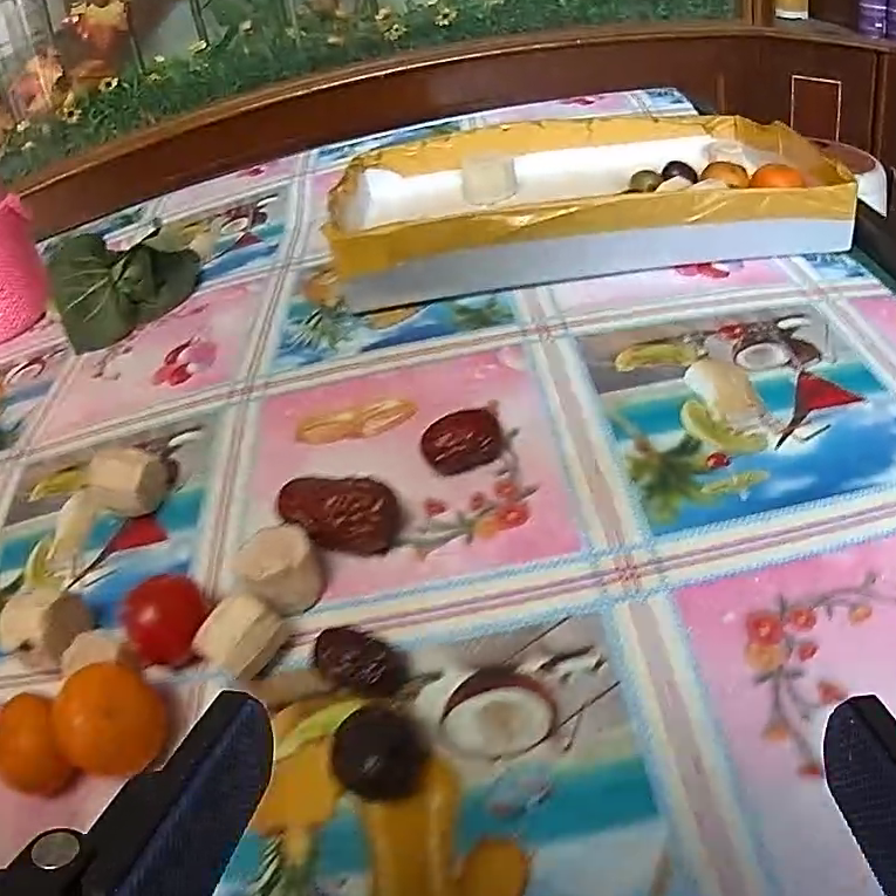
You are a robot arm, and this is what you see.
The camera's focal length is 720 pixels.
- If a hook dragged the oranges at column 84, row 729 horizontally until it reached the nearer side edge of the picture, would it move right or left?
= left
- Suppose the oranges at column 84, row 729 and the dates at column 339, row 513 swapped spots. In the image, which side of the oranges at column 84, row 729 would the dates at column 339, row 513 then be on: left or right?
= left
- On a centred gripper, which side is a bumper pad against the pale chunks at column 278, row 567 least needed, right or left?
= right
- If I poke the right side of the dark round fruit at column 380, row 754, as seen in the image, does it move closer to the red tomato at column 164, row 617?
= yes
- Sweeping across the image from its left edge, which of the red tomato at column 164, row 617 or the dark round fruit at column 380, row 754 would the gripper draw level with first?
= the red tomato
